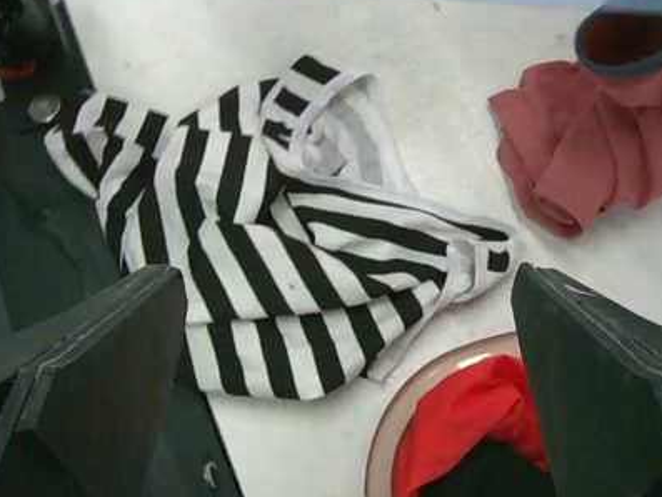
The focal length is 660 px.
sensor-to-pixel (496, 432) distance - 46 cm.
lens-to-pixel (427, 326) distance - 56 cm.
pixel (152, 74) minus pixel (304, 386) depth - 13 cm.
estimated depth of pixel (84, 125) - 58 cm.
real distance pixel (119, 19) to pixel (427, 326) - 44 cm.
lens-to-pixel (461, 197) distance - 59 cm.
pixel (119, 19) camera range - 66 cm.
